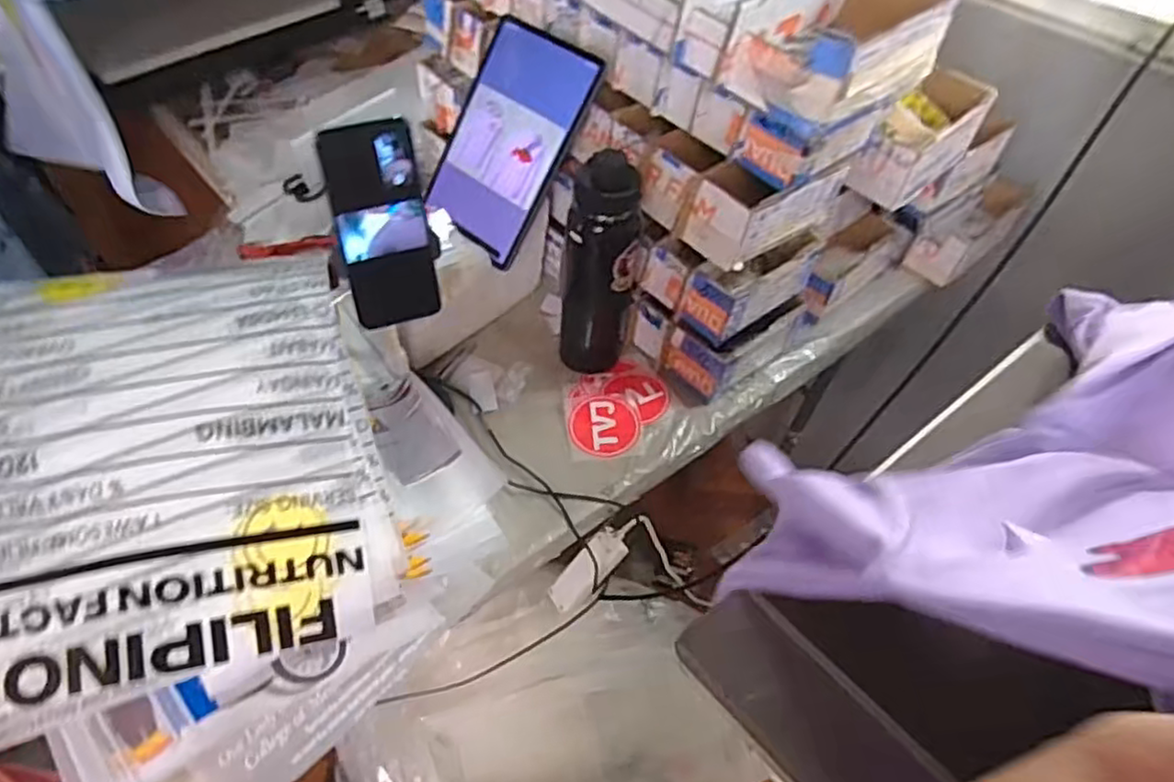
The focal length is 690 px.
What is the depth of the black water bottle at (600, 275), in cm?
78.4
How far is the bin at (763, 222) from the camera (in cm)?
74.5
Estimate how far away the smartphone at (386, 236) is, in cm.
57.4
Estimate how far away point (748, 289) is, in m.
0.76
